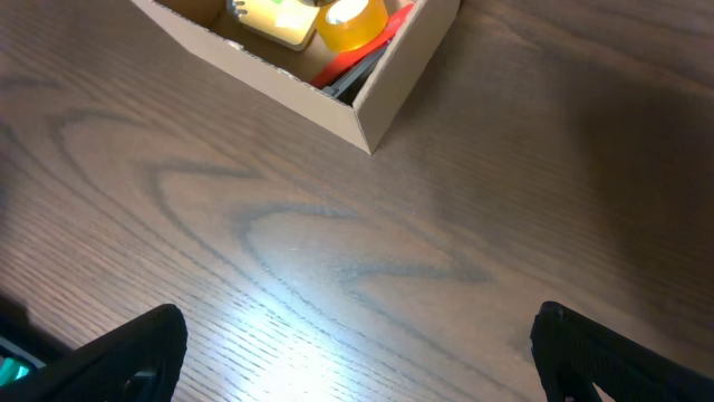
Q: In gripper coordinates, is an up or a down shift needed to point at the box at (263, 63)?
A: up
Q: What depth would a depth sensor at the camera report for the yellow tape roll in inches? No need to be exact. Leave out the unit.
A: 10
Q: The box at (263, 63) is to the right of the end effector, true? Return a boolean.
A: false
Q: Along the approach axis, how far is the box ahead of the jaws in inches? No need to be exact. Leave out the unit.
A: 6
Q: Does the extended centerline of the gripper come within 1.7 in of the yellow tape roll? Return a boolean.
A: false
